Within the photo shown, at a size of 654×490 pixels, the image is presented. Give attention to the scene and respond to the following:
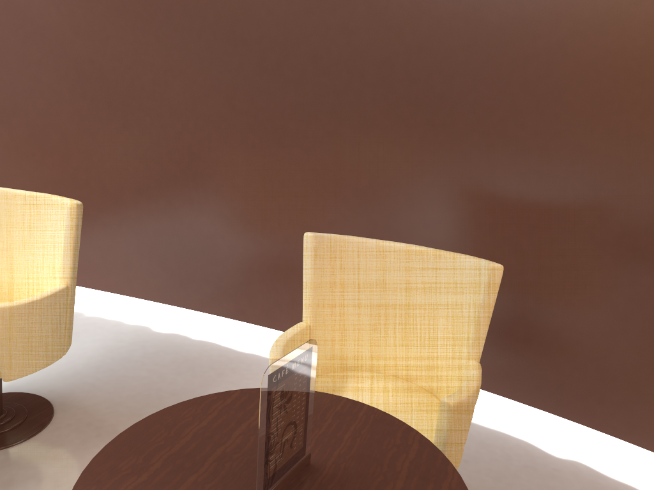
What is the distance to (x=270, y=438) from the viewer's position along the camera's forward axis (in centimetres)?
116

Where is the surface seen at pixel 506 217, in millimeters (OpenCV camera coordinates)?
(851, -132, 2681)

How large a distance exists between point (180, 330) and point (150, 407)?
90 cm

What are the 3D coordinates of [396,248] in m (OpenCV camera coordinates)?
(0.27, 0.01, 2.18)

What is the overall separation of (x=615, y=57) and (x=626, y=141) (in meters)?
0.35

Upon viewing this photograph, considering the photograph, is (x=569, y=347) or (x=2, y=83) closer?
(x=569, y=347)

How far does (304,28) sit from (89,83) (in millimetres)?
1481

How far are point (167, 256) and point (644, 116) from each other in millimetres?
2732

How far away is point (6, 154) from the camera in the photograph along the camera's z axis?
3850 mm

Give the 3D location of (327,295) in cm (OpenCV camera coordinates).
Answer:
(0, 20, 218)

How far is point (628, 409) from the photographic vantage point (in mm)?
2523

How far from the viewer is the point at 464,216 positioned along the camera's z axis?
9.14ft

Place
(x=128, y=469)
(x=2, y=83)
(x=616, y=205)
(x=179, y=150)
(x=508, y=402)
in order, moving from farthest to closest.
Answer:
(x=2, y=83)
(x=179, y=150)
(x=508, y=402)
(x=616, y=205)
(x=128, y=469)

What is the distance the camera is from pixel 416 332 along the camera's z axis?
218 cm

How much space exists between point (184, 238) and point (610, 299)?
2409 mm

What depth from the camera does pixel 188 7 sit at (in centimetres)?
319

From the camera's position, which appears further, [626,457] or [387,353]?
[626,457]

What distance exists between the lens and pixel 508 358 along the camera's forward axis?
2.81 metres

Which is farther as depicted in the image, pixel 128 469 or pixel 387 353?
pixel 387 353

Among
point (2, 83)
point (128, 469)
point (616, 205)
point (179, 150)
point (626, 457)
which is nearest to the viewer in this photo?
point (128, 469)

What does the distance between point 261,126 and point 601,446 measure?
2381 mm

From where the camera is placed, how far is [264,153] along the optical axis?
322cm

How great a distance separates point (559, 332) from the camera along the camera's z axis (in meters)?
2.65
